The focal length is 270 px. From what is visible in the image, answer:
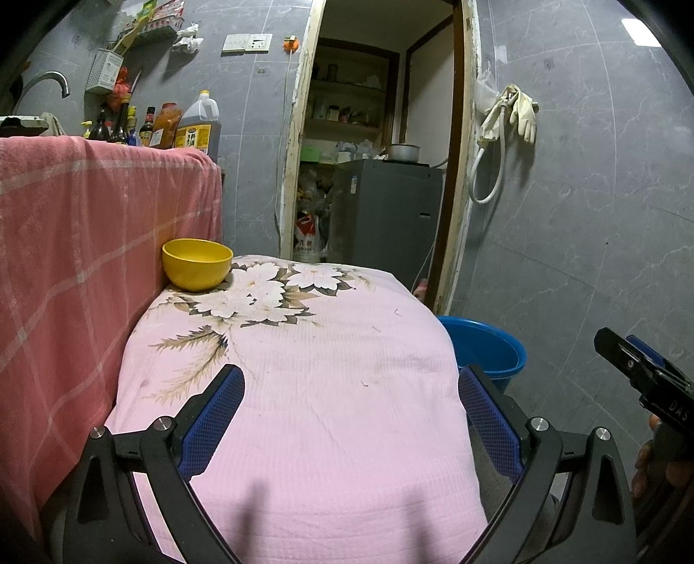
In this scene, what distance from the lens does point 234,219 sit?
82.4cm

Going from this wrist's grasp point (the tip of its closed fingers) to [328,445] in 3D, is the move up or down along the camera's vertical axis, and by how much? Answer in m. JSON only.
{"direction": "down", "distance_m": 0.092}

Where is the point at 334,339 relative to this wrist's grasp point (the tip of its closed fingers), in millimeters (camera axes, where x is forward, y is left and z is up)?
(201, 17, -25)

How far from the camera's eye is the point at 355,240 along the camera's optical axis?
1.337 metres

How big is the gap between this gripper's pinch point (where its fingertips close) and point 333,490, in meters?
0.114

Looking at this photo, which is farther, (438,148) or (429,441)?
(438,148)

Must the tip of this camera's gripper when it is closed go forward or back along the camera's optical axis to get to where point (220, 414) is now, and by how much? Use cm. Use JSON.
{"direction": "back", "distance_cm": 5.2}

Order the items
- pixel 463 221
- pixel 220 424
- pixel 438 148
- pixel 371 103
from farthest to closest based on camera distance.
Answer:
pixel 371 103, pixel 438 148, pixel 463 221, pixel 220 424

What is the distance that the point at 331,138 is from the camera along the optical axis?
6.474 ft

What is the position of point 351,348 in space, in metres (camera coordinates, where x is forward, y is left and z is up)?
(0.320, -0.004, -0.069)

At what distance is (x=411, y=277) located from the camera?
1.516 m

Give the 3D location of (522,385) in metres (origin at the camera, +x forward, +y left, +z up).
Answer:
(0.815, -0.664, -0.358)

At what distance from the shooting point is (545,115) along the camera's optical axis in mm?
609

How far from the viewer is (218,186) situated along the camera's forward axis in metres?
0.636

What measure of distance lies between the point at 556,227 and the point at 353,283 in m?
0.748

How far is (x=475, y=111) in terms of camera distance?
851 millimetres

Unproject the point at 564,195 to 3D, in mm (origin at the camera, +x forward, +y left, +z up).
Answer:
(623, -719, 320)

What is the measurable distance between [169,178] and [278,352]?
343 mm

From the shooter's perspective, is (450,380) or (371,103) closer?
(450,380)

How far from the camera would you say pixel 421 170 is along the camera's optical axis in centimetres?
129.6

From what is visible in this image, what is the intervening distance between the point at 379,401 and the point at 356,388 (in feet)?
0.091

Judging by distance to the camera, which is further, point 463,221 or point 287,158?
point 463,221

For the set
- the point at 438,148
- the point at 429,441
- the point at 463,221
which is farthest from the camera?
the point at 438,148

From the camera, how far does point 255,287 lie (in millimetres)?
459

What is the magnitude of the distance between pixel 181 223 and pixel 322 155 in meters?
1.787

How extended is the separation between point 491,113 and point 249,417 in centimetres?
114.4

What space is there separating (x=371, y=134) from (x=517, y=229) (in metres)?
1.651
